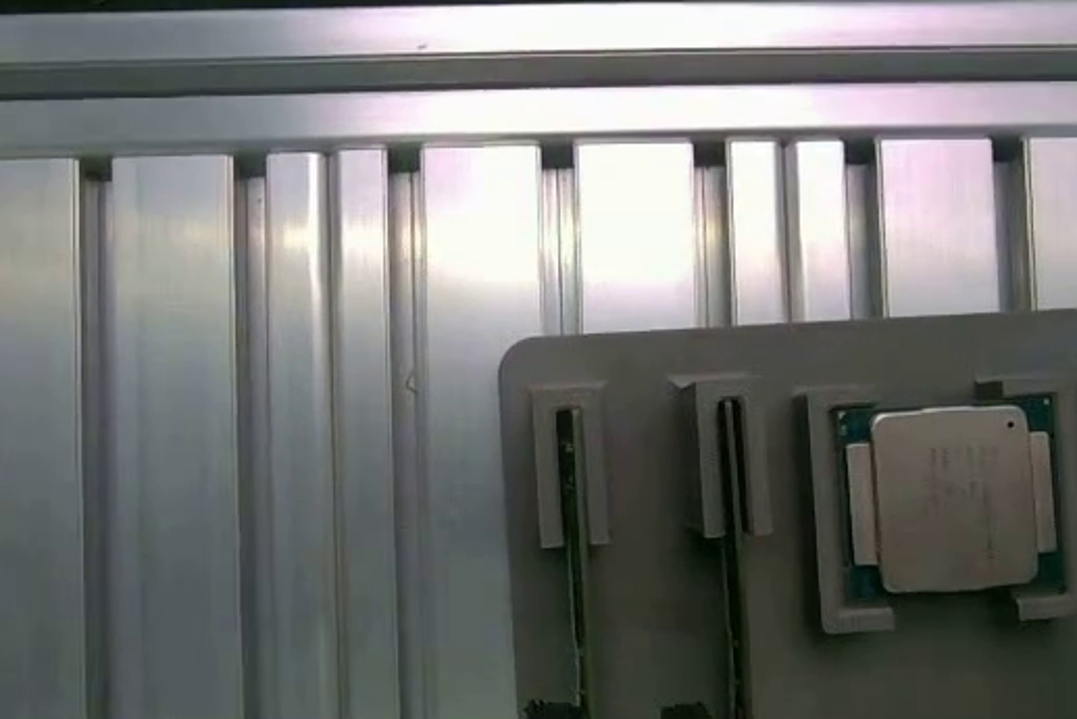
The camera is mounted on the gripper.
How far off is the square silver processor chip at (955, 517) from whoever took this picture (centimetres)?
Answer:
about 19.1 centimetres
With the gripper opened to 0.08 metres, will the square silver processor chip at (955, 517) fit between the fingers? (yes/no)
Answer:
yes
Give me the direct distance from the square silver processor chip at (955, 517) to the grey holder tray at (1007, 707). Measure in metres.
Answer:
about 0.054 metres
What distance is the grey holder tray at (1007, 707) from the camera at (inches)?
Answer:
about 8.0 inches
